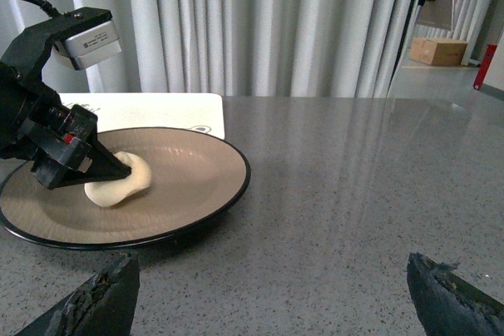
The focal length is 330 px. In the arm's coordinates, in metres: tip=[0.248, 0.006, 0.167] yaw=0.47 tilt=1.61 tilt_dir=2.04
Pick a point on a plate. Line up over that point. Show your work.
Plate: at (192, 179)
Going straight down, the gripper lands: below the image
Offset right in the image ≈ -0.058 m
Offset up in the image ≈ 0.232 m
Image right, in the arm's axes = (cos(yaw), sin(yaw)) = (cos(0.47), sin(0.47)) = (0.892, 0.453)
Image up, in the arm's axes = (-sin(yaw), cos(yaw)) = (-0.453, 0.892)
Move = offset right · image right + offset up · image up = -0.058 · (0.892, 0.453) + 0.232 · (-0.453, 0.892) = (-0.157, 0.181) m
Goal = tip + move = (0.248, 0.006) + (-0.157, 0.181) = (0.091, 0.187) m
Distance to move = √((-0.157)² + 0.181²) = 0.240 m
Already lined up (within 0.02 m)? 0.240 ≥ 0.02, so no
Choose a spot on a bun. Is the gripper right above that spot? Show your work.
Bun: at (129, 182)
Going straight down, the gripper lands: below the image
Offset right in the image ≈ -0.113 m
Offset up in the image ≈ 0.200 m
Image right, in the arm's axes = (cos(yaw), sin(yaw)) = (cos(0.47), sin(0.47)) = (0.892, 0.453)
Image up, in the arm's axes = (-sin(yaw), cos(yaw)) = (-0.453, 0.892)
Move = offset right · image right + offset up · image up = -0.113 · (0.892, 0.453) + 0.200 · (-0.453, 0.892) = (-0.191, 0.127) m
Goal = tip + move = (0.248, 0.006) + (-0.191, 0.127) = (0.057, 0.133) m
Distance to move = √((-0.191)² + 0.127²) = 0.229 m
Lined up (within 0.02 m)? 0.229 ≥ 0.02, so no
